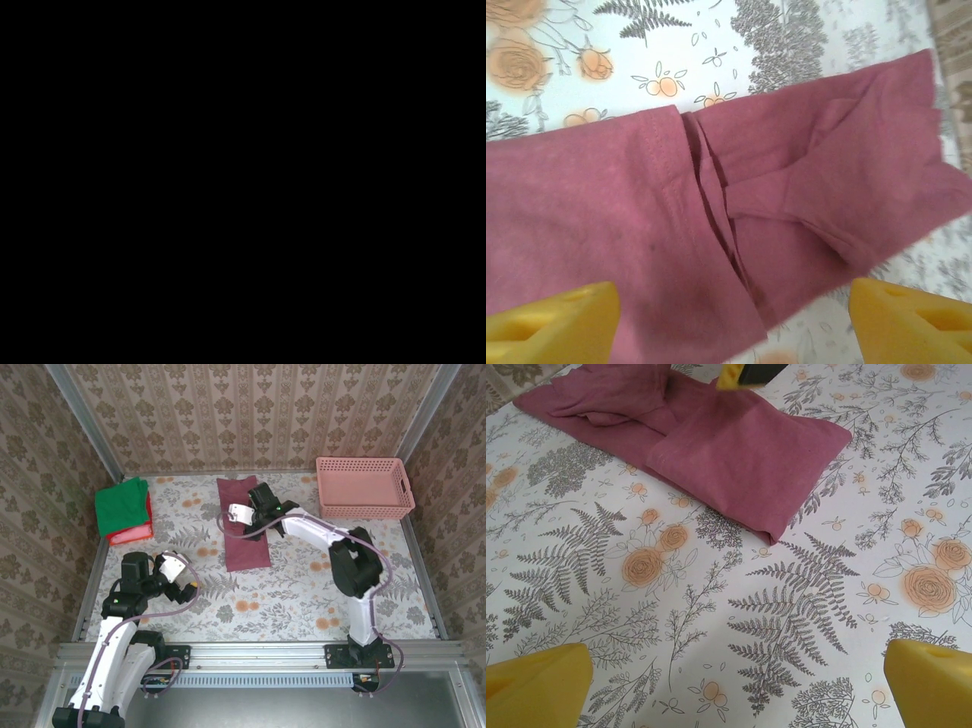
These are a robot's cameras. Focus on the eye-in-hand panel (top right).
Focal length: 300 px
The arm's lateral step to align the jaws with the sleeve at pixel (804, 201) is 4.8cm to the right.
In the pointing direction, the distance still to close between the jaws and the sleeve at pixel (804, 201) is 10.2cm.
